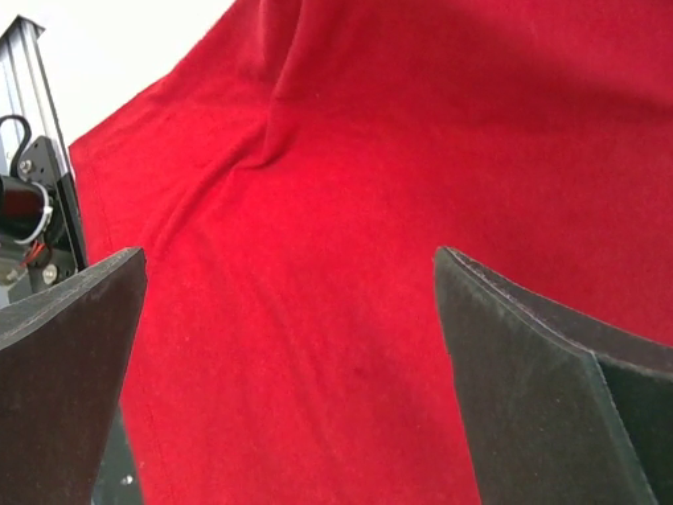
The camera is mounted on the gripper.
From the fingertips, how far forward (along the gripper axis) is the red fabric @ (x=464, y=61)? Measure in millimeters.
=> 208 mm.
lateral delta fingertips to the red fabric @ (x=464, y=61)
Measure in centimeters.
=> 11.5 cm to the right.
